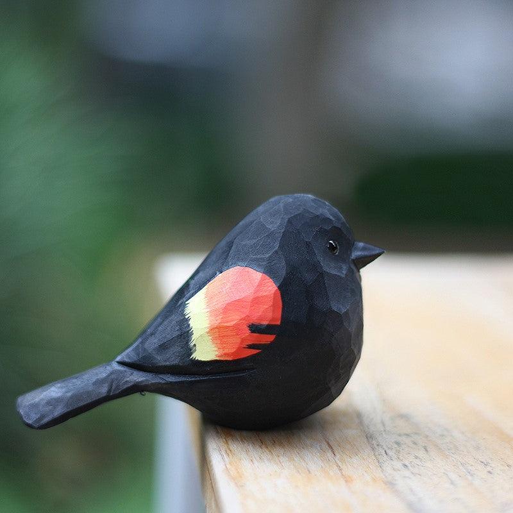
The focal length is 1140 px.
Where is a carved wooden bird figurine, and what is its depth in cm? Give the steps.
Location: (242, 327)
Opposite edges: (37, 428), (381, 251)
Size in pixels = sqrt((381 - 37)^2 + (428 - 251)^2) = 387 px
Physical size ≈ 9.8 cm
Distance from the camera = focal length * physical size / size in pixels = 1140 * 9.8 / 387 = 28.9 cm
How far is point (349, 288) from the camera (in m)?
0.297
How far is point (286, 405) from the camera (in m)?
0.293
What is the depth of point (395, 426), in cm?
32.4
